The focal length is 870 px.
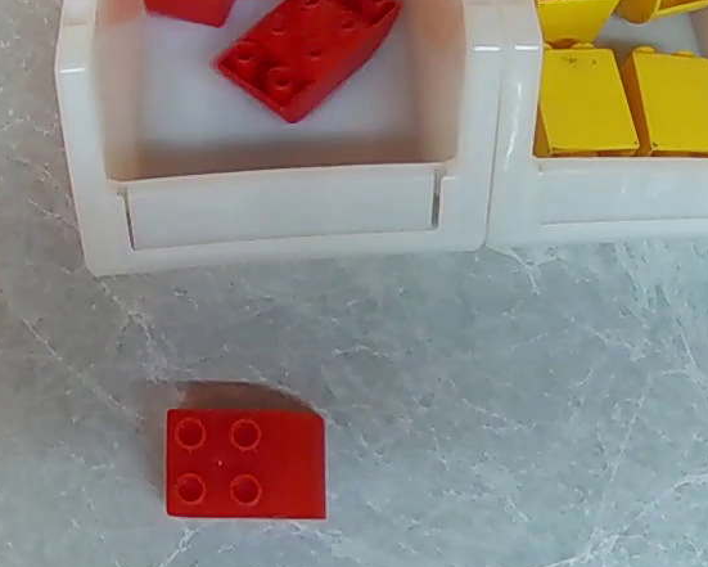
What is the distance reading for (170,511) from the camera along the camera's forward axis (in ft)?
0.789

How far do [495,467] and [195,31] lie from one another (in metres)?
0.188

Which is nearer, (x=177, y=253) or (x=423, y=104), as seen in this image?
(x=177, y=253)

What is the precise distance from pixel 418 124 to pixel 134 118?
0.325 feet

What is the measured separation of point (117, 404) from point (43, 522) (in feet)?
0.151

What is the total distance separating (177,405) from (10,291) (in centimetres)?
7.1

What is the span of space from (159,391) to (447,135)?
0.393ft

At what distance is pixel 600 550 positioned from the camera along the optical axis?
0.865ft

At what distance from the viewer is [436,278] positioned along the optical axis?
28.7cm

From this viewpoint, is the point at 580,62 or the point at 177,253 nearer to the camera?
the point at 177,253

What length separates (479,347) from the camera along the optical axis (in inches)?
11.07

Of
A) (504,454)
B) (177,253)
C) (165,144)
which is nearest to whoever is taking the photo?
(177,253)

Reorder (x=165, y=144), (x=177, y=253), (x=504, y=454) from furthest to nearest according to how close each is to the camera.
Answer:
(x=165, y=144), (x=504, y=454), (x=177, y=253)

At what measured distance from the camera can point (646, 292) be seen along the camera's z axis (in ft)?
0.956

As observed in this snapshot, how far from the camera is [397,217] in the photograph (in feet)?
0.828

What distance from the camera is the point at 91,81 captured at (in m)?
0.218

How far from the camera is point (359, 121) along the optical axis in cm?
30.0

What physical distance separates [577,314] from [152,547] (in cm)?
16.0

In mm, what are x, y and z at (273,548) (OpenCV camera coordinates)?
(-26, 81, 258)

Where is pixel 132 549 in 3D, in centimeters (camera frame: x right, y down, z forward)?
(-7.0, 8.2, 25.4)

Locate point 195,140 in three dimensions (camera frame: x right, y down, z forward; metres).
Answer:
(-0.055, -0.049, 0.293)

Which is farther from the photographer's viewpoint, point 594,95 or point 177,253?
point 594,95

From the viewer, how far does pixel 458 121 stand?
0.240 meters
